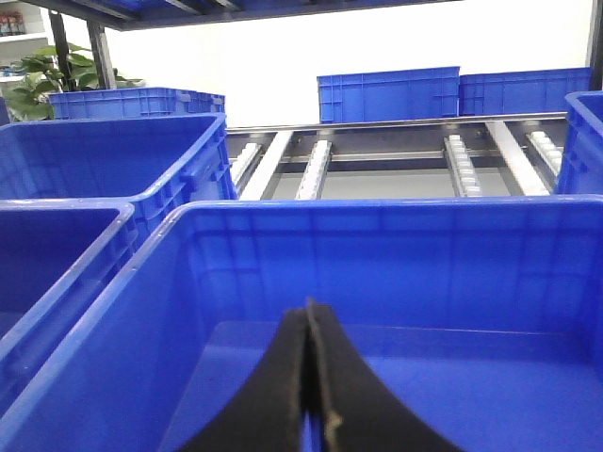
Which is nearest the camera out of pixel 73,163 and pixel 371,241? Pixel 371,241
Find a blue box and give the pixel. 377,217
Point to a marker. Not in this picture
